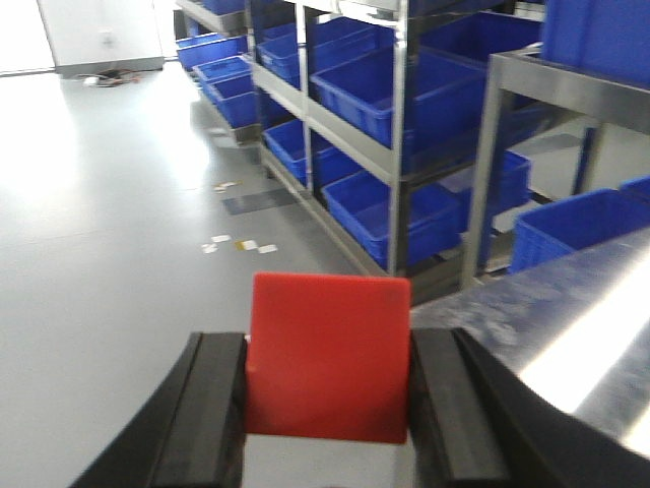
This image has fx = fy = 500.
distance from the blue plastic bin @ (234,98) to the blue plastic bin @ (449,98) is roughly 1.457m
